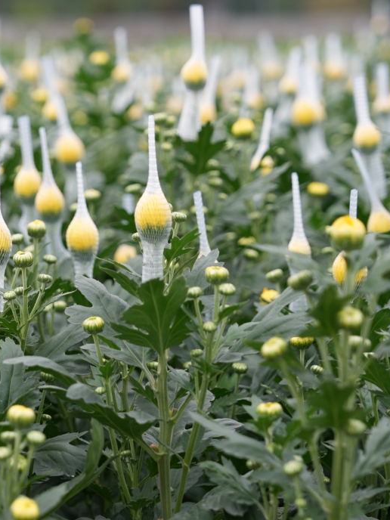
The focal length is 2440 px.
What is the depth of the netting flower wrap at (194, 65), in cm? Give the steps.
Opposite edges: (202, 7), (183, 140)
Physical span ≈ 14.0 cm
Span in the image = √((202 − 183)² + (140 − 7)²) = 134 px
Distance from the camera = focal length × physical span ÷ span in the image = 2440 × 14.0 ÷ 134 = 254.9 cm
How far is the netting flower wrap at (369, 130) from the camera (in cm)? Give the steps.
Opposite edges: (364, 75), (373, 184)
Physical span ≈ 12.1 cm
Span in the image = √((373 − 364)² + (184 − 75)²) = 109 px
Distance from the camera = focal length × physical span ÷ span in the image = 2440 × 12.1 ÷ 109 = 270.9 cm
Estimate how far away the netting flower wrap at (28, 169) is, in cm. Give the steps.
Opposite edges: (29, 118), (21, 232)
Physical span ≈ 11.1 cm
Span in the image = √((29 − 21)² + (232 − 118)²) = 114 px
Distance from the camera = focal length × physical span ÷ span in the image = 2440 × 11.1 ÷ 114 = 237.6 cm
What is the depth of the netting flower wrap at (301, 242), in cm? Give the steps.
Opposite edges: (296, 172), (296, 312)
Physical span ≈ 12.5 cm
Span in the image = 312 − 172 = 140 px
Distance from the camera = focal length × physical span ÷ span in the image = 2440 × 12.5 ÷ 140 = 217.9 cm
